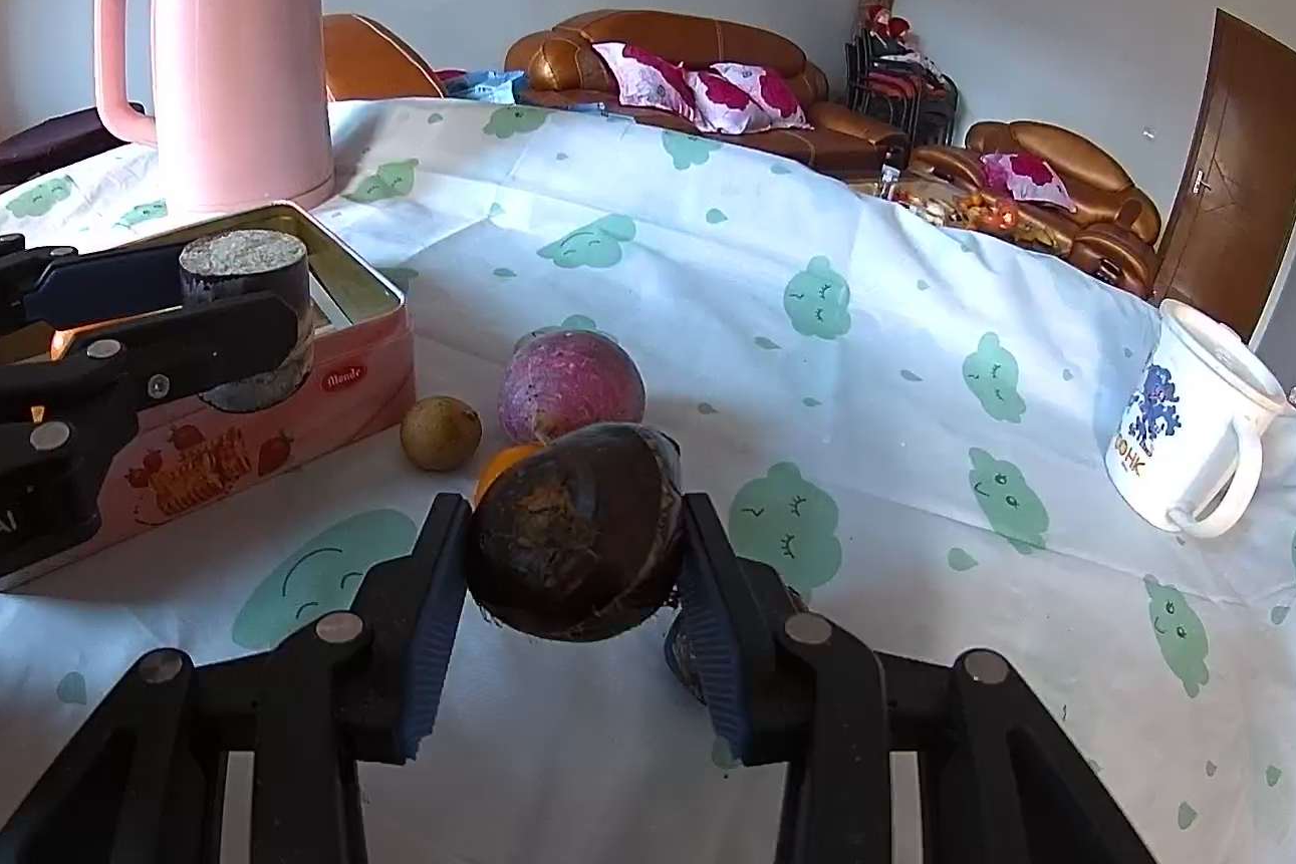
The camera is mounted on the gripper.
Exchanging the dark round fruit located at (576, 529) with the pink kettle, does the pink kettle travel toward the image's left or right side? right
Towing the pink kettle and the purple fruit located at (571, 383) away from the lens together, is the purple fruit located at (571, 383) the trailing one? yes
If the arm swaps the places of the pink kettle and the dark round fruit located at (576, 529), which way does the dark round fruit located at (576, 529) travel in the image, right or left? left
Suppose the arm on whichever side of the frame is closer handles the pink tin located at (260, 434). Is that the right-side arm? no
If this photo were flipped upside down, would the pink kettle appear below the purple fruit located at (571, 383)? yes
